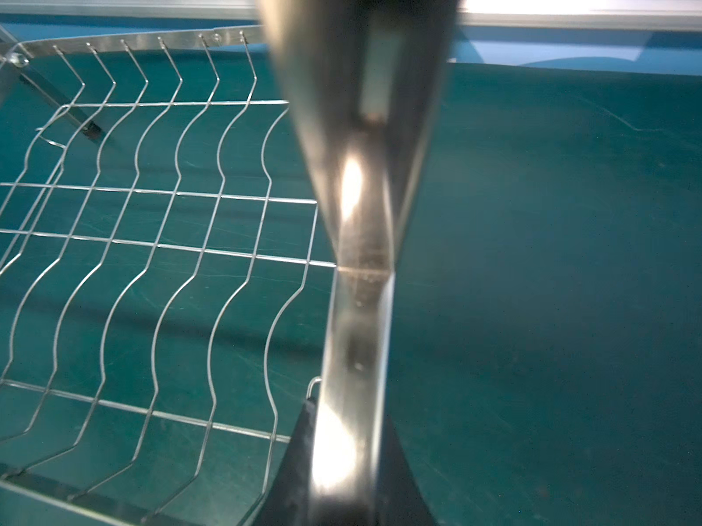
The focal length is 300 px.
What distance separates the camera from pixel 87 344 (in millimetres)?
212

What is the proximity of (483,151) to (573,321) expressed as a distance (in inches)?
5.15

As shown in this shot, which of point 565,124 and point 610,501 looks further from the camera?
point 565,124

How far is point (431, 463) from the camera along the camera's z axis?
0.596 ft

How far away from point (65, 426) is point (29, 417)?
0.032 m

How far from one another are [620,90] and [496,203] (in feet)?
0.469

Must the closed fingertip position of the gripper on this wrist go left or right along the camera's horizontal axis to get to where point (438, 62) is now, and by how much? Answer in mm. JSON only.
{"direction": "right", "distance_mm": 22}

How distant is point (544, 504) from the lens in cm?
17.3

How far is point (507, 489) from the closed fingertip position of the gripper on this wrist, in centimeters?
14.0

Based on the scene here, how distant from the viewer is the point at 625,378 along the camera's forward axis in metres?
0.187

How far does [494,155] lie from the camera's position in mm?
239

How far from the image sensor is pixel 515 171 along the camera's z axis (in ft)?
0.763

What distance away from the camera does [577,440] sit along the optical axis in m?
0.180

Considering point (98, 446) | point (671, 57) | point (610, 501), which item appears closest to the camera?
point (610, 501)

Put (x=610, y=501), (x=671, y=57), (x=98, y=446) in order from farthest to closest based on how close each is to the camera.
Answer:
1. (x=671, y=57)
2. (x=98, y=446)
3. (x=610, y=501)

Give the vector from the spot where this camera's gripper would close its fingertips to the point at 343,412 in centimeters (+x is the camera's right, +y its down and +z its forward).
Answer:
(0.6, -1.6, -3.8)

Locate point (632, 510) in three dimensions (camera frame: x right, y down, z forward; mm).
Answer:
(142, 117, 170)

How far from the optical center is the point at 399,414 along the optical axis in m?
0.190

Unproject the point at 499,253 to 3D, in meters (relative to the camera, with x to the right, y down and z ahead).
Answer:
(0.103, -0.007, 0.215)

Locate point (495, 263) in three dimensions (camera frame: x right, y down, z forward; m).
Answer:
(0.099, -0.001, 0.213)

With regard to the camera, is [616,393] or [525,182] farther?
[525,182]

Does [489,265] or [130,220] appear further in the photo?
[130,220]

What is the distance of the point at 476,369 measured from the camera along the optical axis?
0.194 metres

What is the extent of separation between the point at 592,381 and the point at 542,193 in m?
0.120

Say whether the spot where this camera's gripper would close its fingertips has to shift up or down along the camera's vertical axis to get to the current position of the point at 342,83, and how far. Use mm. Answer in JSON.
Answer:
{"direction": "up", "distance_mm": 70}

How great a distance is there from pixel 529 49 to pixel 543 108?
0.052m

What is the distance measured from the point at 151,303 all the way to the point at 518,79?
13.84 inches
